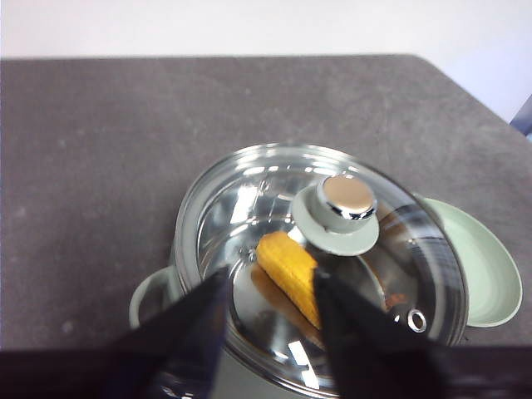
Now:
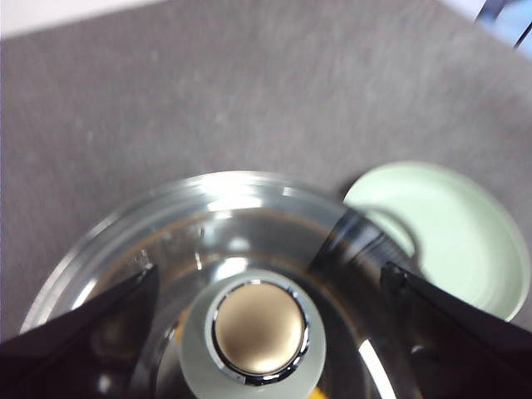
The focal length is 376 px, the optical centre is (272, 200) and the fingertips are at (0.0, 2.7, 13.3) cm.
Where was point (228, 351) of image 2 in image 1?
[331, 199]
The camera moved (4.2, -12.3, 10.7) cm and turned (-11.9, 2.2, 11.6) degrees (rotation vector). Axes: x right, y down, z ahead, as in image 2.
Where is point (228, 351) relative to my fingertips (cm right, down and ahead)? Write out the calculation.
Match in image 1: (331, 199)
Lens distortion: small
Corrected for the turn = (331, 199) rotated by (11.9, -2.2, -11.6) degrees = (308, 110)
Disparity in y = 110 − 351 = -241 px
Pixels from centre = 110 − 200 = -90 px
Depth = (focal length × move down − pixels from centre × move ahead) ÷ disparity = (376 × (-12.3) − (-90) × 10.7) ÷ (-241) = (-4624.8 − (-963)) ÷ (-241) = -3661.8 ÷ (-241) = 15.2 cm
Right of the camera = (x − centre x) × depth ÷ focal length = (228 − 272) × 15.2 ÷ 376 = -1.8 cm
Down from the camera = (y − centre y) × depth ÷ focal length = (351 − 200) × 15.2 ÷ 376 = 6.1 cm
Offset = (right, down, depth) − fingertips = (-1.8, 6.1, 15.2) − (0.0, 2.7, 13.3) = (-1.8, 3.4, 1.9) cm
Between the fingers? no
